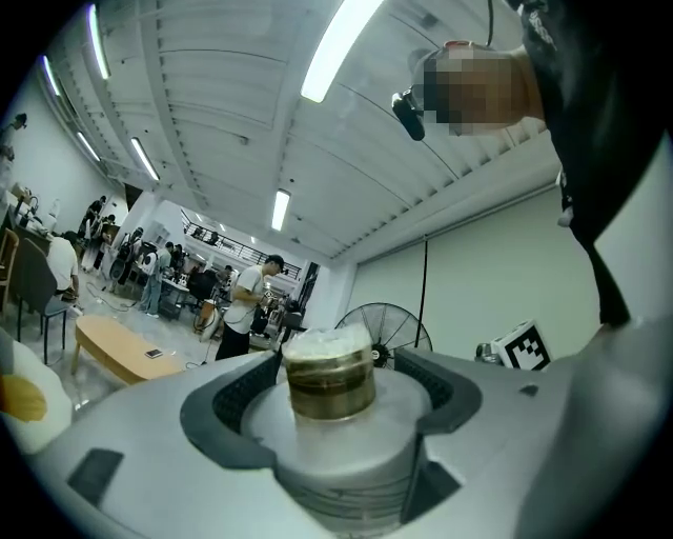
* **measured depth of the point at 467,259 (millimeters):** 1363
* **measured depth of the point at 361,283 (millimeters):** 3121
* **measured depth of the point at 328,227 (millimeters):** 3079
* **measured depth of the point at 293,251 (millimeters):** 4092
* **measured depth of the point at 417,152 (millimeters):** 1291
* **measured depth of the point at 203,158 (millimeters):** 1874
